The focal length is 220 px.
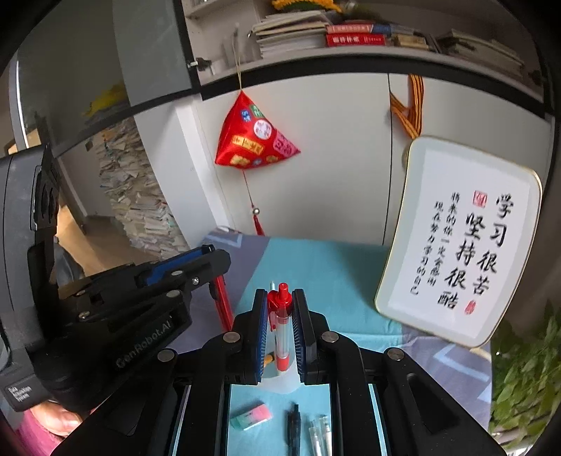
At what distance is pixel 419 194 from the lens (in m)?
0.206

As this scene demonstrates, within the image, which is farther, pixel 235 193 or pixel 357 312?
pixel 235 193

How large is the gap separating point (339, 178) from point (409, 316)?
383 mm

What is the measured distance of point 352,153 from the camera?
18.22 inches

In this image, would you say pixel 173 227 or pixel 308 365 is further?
pixel 173 227

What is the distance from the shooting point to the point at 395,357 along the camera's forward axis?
0.198 feet

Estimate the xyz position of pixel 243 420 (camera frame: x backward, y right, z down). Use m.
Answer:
(-0.182, -0.041, 0.207)

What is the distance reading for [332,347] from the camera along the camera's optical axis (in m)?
0.070

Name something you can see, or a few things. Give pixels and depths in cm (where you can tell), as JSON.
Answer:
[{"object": "black pen", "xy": [292, 428]}, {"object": "cup", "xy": [284, 382], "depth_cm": 18.3}, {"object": "red cap", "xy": [282, 301], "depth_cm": 11.1}, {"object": "green plant", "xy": [522, 379]}]

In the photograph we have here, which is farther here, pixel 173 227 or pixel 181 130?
pixel 173 227

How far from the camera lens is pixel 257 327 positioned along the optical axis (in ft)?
0.278

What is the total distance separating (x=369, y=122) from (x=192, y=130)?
0.481m

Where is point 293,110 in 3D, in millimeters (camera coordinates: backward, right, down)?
(-443, 34, -303)

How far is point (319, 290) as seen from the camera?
1.064 ft

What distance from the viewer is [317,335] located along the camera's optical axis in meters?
0.080

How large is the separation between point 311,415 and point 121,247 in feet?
6.640

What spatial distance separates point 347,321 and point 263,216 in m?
0.490

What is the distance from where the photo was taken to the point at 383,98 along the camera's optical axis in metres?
0.350
